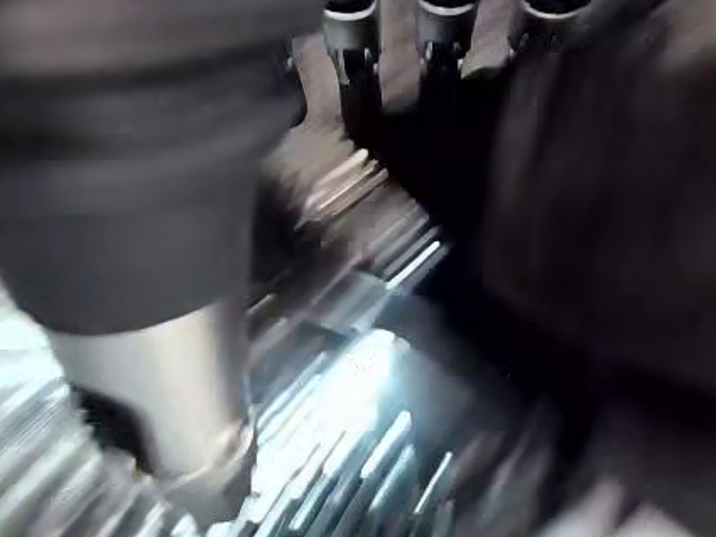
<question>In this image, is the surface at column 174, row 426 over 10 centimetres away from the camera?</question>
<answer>no</answer>
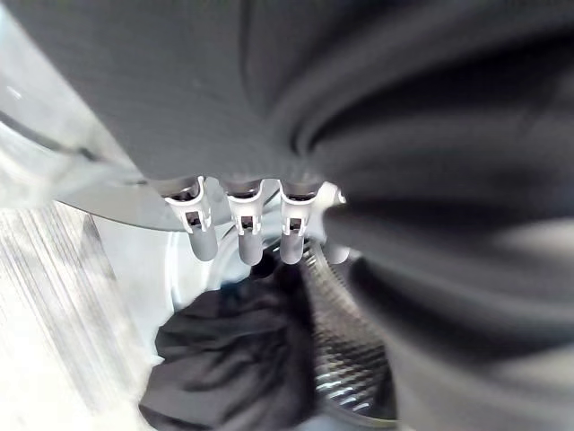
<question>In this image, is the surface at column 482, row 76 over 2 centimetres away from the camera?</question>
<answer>yes</answer>
